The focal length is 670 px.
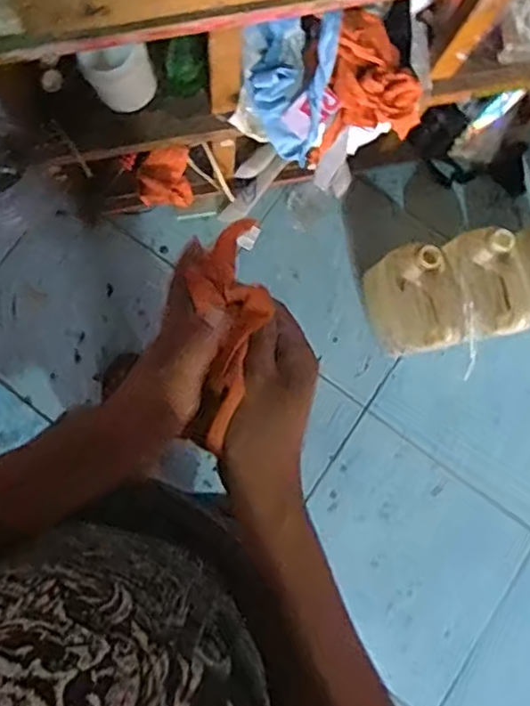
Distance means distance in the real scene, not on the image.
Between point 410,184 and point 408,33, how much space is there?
0.48 meters

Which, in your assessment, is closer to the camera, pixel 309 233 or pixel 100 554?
pixel 100 554

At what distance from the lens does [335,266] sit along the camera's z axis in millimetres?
1403

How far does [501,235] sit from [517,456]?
47.7 cm

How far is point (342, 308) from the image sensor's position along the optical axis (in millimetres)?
1419

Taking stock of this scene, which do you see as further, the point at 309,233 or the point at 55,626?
the point at 309,233

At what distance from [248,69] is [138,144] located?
218mm

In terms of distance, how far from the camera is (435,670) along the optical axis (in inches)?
55.49

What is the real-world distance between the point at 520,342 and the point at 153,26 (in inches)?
39.88

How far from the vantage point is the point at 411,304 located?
119.2 centimetres

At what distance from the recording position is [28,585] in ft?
1.15

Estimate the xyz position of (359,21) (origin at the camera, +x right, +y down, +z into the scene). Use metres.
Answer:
(0.142, -0.487, 0.925)

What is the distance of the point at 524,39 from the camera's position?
995 mm

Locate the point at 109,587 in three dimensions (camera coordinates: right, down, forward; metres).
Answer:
(-0.081, 0.115, 0.371)

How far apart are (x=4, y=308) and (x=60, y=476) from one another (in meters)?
1.06

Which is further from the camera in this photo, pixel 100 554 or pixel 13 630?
pixel 100 554

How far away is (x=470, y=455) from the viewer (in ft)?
4.62

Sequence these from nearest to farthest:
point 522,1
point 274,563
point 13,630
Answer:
point 13,630, point 274,563, point 522,1

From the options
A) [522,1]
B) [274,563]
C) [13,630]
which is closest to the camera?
[13,630]

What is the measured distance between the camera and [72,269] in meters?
1.36

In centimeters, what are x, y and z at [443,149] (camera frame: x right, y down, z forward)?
(35.7, -41.2, 132.0)

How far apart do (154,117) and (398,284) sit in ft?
1.70

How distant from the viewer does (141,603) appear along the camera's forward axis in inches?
14.46
